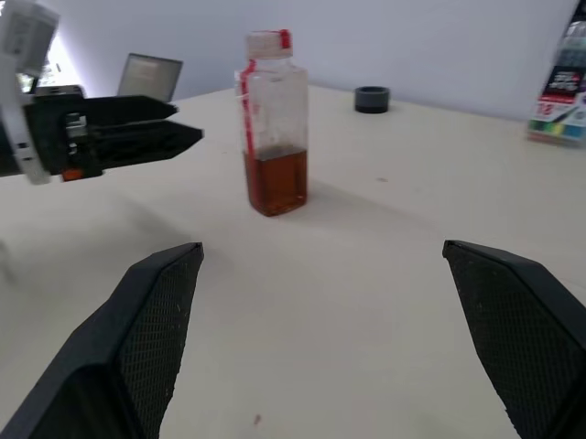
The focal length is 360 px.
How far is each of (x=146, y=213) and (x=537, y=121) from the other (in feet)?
1.692

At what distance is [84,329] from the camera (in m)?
0.061

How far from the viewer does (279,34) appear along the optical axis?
0.919ft

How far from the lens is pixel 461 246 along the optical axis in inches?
3.74

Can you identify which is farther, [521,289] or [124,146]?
[124,146]

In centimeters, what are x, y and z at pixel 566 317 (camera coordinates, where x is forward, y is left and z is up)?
(6.2, -4.9, -1.7)

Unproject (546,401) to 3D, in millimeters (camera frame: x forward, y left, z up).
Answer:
(64, -46, -32)

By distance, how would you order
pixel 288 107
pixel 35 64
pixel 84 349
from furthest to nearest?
pixel 288 107 → pixel 35 64 → pixel 84 349

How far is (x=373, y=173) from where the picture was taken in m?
0.421

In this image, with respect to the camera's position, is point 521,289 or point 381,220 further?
point 381,220

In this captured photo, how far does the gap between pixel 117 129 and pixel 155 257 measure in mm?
194

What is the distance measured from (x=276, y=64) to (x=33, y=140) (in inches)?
7.12

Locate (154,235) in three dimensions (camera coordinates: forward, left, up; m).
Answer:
(0.329, 0.120, -0.013)

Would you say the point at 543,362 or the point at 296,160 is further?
the point at 296,160

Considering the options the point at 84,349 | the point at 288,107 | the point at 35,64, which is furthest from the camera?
the point at 288,107

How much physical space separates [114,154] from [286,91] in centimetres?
14.1

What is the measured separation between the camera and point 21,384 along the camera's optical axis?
0.674ft

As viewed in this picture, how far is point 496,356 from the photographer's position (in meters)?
0.077

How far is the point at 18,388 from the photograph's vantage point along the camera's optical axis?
0.204m

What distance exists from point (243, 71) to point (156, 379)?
26.6 cm

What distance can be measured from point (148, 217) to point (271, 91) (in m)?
0.173

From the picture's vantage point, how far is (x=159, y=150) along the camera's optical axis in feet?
0.844

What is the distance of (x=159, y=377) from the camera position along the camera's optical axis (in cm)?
7.0
